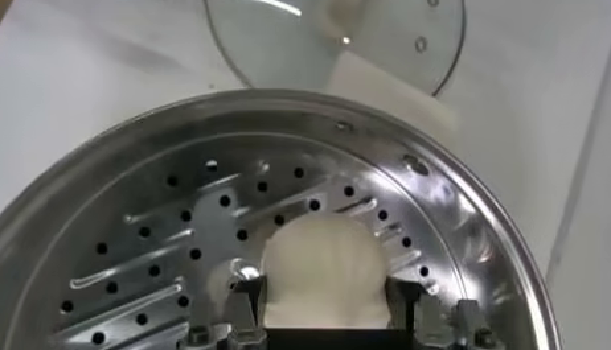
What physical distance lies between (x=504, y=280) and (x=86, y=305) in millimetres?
228

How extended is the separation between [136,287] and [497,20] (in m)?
0.468

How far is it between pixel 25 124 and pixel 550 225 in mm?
535

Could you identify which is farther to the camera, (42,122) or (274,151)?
(42,122)

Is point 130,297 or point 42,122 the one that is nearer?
point 130,297

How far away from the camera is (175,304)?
0.248 metres

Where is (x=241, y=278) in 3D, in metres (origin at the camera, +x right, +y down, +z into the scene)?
(-0.037, 0.060, 0.253)

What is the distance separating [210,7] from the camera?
1.393 feet

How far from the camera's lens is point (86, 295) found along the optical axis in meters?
0.237

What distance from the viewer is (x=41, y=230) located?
204mm

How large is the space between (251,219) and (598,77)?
0.483 meters

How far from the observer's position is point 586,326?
0.418 m

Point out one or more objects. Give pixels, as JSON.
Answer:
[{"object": "baozi", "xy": [327, 271]}]

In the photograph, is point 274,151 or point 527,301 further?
point 274,151

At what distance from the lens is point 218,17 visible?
16.73 inches

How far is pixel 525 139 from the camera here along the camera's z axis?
1.607 ft

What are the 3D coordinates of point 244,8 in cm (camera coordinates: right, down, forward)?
(-6.0, -16.2, 43.2)

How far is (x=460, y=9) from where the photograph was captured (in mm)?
486
